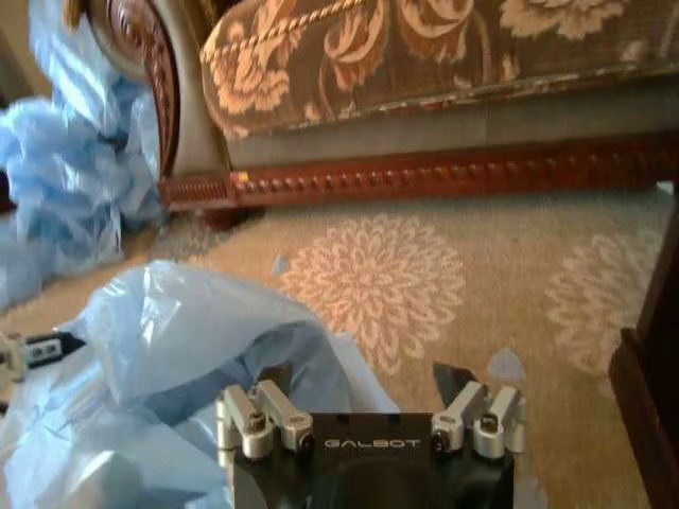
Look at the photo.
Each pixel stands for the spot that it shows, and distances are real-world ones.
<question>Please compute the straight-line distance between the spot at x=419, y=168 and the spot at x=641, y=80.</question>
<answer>Roughly 42.4 centimetres</answer>
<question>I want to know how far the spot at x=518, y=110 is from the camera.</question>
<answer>Roughly 72.0 centimetres</answer>
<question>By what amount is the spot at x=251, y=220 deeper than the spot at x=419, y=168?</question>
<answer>Roughly 29.6 centimetres</answer>
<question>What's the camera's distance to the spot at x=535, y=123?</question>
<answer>Roughly 72.7 centimetres</answer>
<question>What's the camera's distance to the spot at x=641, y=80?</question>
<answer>Roughly 63.6 centimetres</answer>
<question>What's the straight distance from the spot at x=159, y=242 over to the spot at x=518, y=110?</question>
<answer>Roughly 107.8 centimetres</answer>
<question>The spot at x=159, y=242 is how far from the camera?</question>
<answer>Roughly 113.8 centimetres</answer>
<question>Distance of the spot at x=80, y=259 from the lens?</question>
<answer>Roughly 108.9 centimetres</answer>
